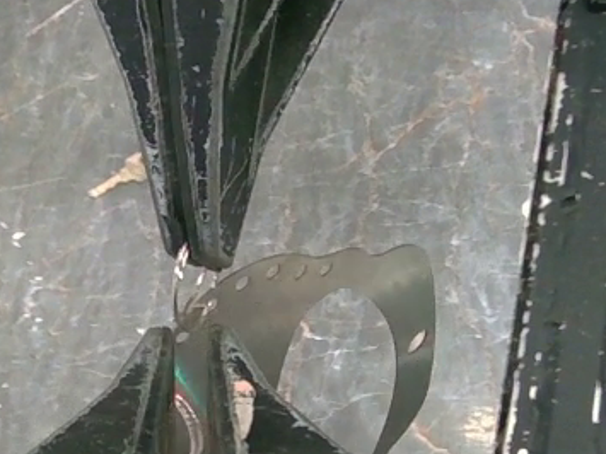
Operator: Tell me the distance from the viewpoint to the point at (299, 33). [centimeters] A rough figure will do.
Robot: Roughly 17 cm.
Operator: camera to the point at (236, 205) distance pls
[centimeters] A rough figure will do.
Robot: Roughly 15 cm.
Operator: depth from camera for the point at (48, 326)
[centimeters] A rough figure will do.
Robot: Roughly 46 cm.
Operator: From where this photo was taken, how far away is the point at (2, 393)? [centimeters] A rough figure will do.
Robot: Roughly 44 cm.
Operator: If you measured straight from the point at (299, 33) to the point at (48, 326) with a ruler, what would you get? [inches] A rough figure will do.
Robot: Roughly 14 in.
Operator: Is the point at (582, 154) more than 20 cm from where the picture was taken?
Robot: Yes.
